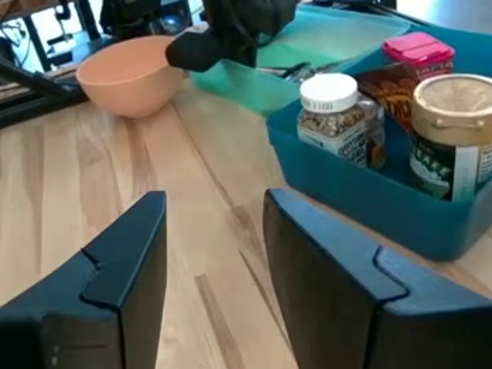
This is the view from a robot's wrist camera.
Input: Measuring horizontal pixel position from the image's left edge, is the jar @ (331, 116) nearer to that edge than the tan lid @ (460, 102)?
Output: Yes
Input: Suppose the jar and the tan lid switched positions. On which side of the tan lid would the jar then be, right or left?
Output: Right
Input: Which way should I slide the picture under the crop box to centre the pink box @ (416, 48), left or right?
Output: Left
